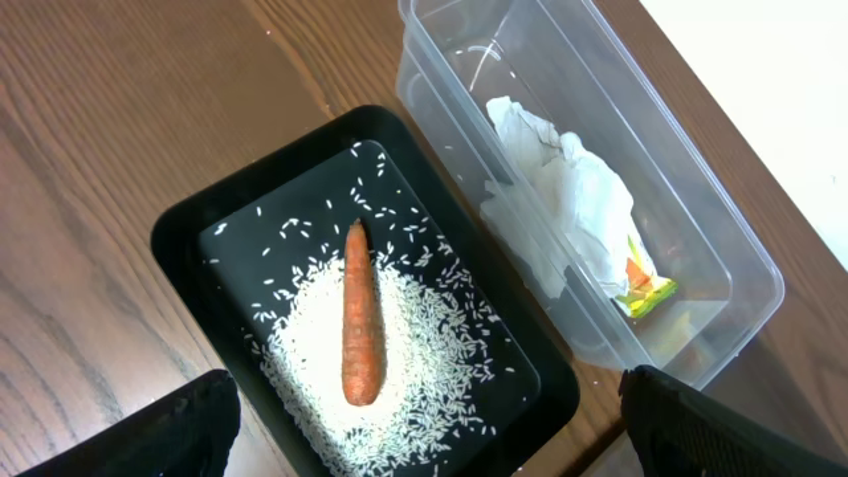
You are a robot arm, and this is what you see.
Prompt: The black tray near [216, 265] is the target. Which way does the carrot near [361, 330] have to move in the image to reach it, right or left? Answer in JSON.
Response: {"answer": "left"}

Prompt: Is the carrot less than 10 mm wide? Answer in JSON.
Response: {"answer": false}

